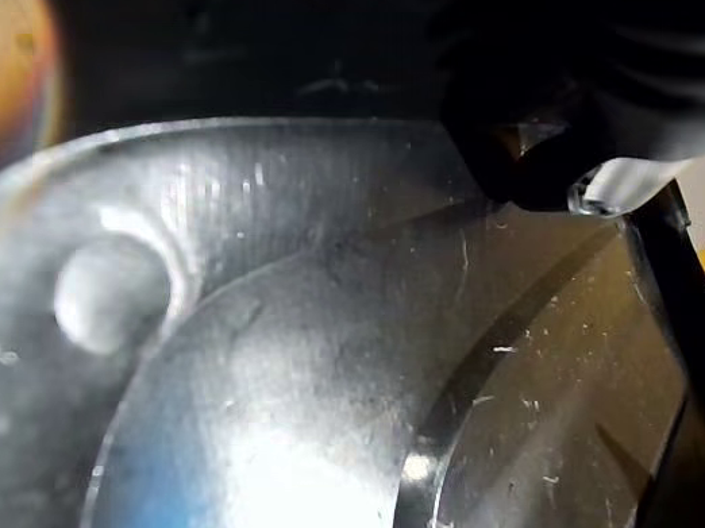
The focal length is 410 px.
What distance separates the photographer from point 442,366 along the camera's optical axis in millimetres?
146

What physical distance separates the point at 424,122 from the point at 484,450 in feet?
0.32

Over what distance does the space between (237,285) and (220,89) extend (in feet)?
0.17

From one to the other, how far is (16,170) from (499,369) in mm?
145

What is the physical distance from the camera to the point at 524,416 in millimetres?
131

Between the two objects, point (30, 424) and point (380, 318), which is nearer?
point (30, 424)

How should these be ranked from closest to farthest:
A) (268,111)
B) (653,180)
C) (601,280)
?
1. (653,180)
2. (268,111)
3. (601,280)

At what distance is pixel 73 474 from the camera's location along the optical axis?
10.2 cm

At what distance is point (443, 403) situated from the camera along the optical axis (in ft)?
0.39

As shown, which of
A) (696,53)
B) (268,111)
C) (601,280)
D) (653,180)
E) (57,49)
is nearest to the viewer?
(696,53)

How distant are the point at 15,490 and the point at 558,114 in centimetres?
14.1

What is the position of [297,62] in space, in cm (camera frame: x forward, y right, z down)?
(10.4, -1.3, -5.1)

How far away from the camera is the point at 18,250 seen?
9.7 cm

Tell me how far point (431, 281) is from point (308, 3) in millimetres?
93

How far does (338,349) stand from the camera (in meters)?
0.13

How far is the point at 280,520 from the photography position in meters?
0.09

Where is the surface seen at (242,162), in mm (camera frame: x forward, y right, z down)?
(117, -30, -28)

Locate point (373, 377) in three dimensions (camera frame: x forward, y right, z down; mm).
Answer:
(138, 7, 38)

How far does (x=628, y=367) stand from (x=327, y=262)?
150 mm

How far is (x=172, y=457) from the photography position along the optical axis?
9.1 cm

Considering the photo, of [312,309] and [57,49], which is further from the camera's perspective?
[312,309]

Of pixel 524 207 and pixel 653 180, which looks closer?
pixel 653 180

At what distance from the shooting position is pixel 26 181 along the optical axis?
0.10 meters
